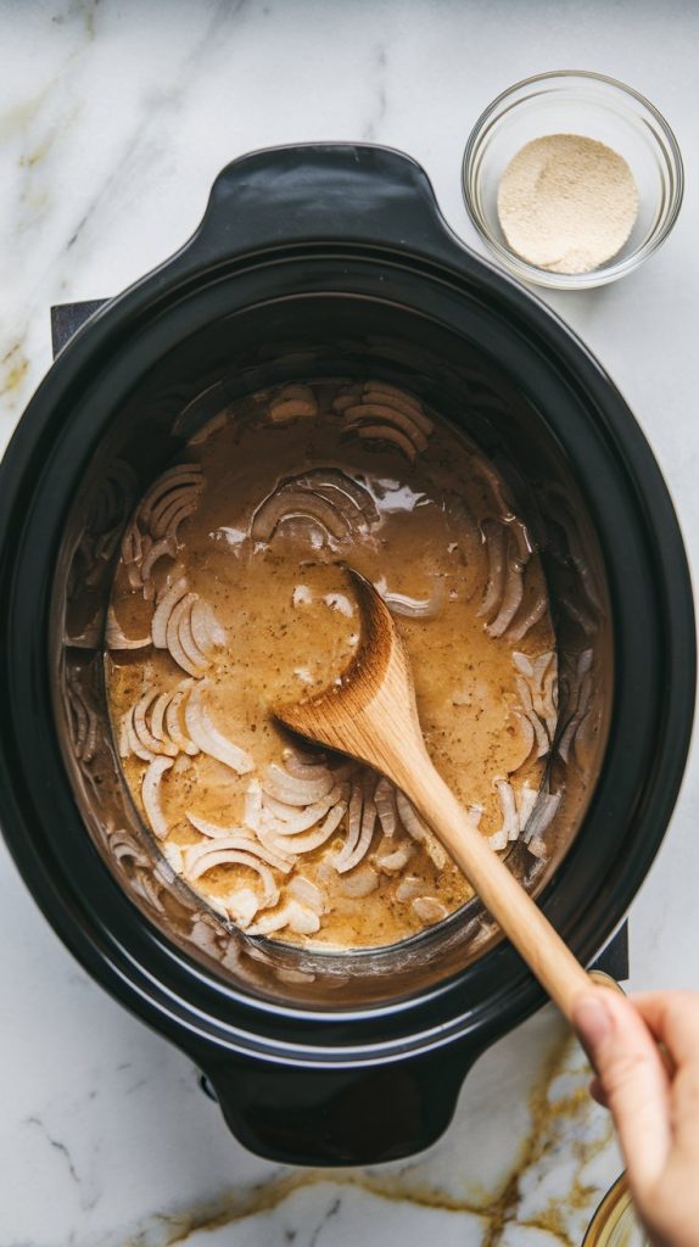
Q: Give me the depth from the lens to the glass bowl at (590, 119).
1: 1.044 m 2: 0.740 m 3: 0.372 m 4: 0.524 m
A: 2
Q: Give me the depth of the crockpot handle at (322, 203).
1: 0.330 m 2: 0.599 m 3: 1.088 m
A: 2
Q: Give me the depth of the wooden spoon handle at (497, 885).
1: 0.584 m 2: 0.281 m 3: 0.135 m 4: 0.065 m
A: 1
